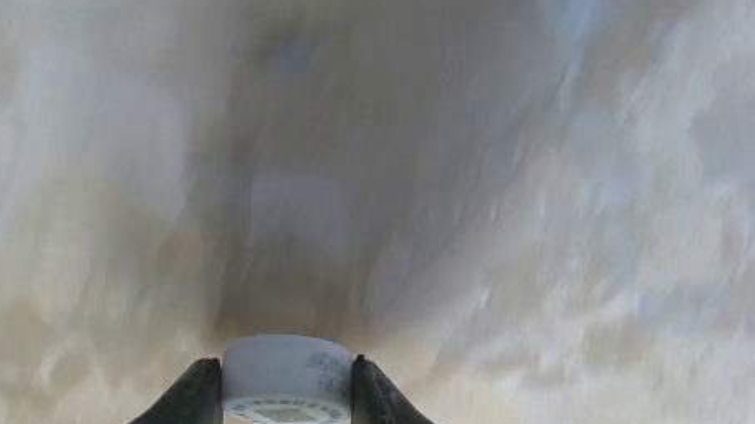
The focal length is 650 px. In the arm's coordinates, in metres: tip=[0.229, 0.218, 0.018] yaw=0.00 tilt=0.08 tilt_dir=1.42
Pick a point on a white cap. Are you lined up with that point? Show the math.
White cap: at (282, 380)
Where the gripper would land: (286, 373)
Offset right in the image ≈ -0.001 m
Offset up in the image ≈ 0.012 m
Image right, in the arm's axes = (cos(yaw), sin(yaw)) = (cos(0.00), sin(0.00)) = (1.000, 0.000)
Image up, in the arm's axes = (-sin(yaw), cos(yaw)) = (0.000, 1.000)
Move = offset right × image right + offset up × image up = -0.001 × (1.000, 0.000) + 0.012 × (0.000, 1.000) = (-0.001, 0.012) m
Goal = tip + move = (0.229, 0.218) + (-0.001, 0.012) = (0.228, 0.230) m
Distance to move = √((-0.001)² + 0.012²) = 0.012 m
Lined up (within 0.02 m)? 0.012 < 0.02, so yes
